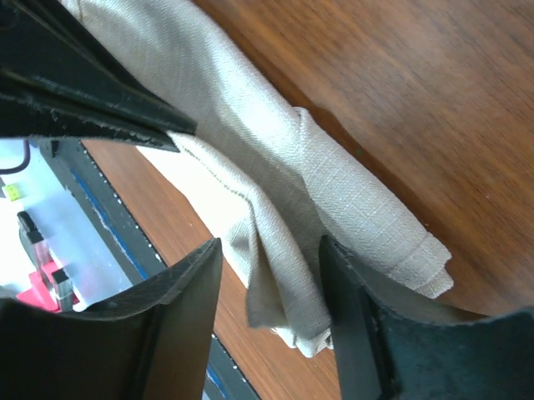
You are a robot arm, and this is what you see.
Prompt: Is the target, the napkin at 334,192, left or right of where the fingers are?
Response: Right, judging by the image.

